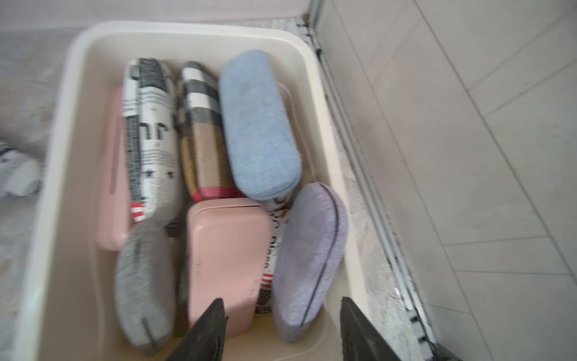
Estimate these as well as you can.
Where does the lavender case at pixel [309, 250] sit laterally compared with the fingertips?
right by 2.2 cm
The cream storage box at pixel [71, 125]: how far in front of the fingers, along the direction the hand points?
11.0 cm
Before grasping the cream storage box at pixel [71, 125], should you move the gripper right? (Y/N)
N
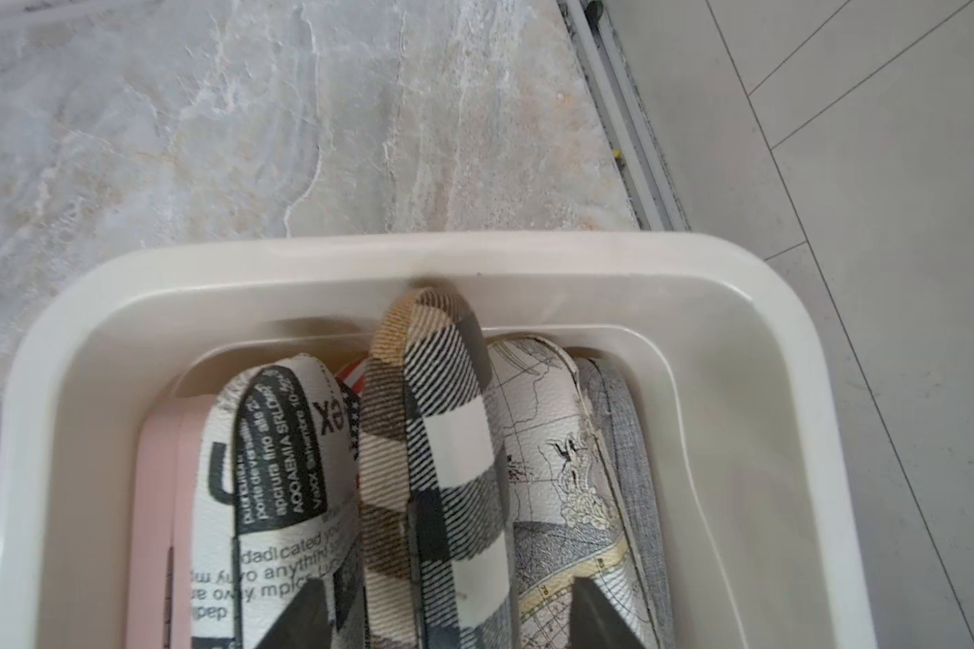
Where does the beige plaid case at pixel [430, 434] sit laterally compared with the fingertips?
left by 0.3 cm
The beige plaid case at pixel [430, 434]: how far in front of the fingers, along the direction the hand points?
1.8 cm
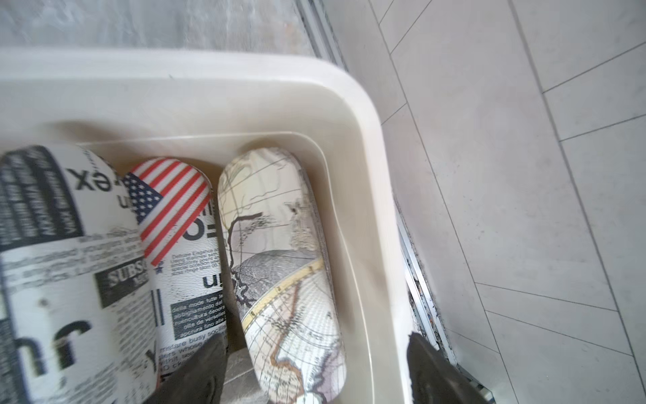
Where does the map-print case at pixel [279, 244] sit laterally compared with the fingertips?
left by 2.2 cm
The map-print case: how far in front of the fingers, along the direction the hand points?
5.8 cm
